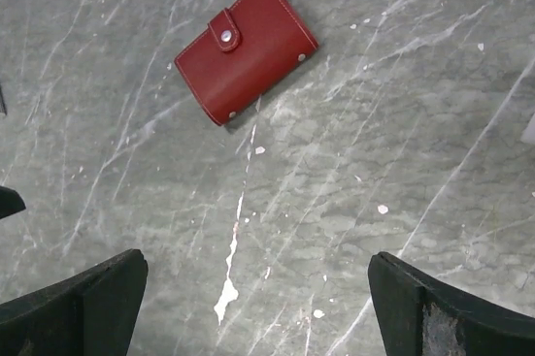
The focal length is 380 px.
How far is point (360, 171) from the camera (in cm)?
29.1
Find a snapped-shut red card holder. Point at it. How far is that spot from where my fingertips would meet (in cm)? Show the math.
Where the fingertips would meet: at (263, 256), depth ≈ 14.9 cm
Snapped-shut red card holder: at (256, 41), depth ≈ 30.4 cm
Forward = object depth - fingertip depth = 30.4 - 14.9 = 15.5 cm
Right of the fingertips ≈ -0.9 cm
Down from the fingertips ≈ -15.5 cm
Distance = sqrt(forward^2 + right^2 + down^2) = sqrt(15.5^2 + (-0.9)^2 + (-15.5)^2) = 21.9 cm
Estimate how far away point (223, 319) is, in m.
0.33
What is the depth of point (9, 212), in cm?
24.8
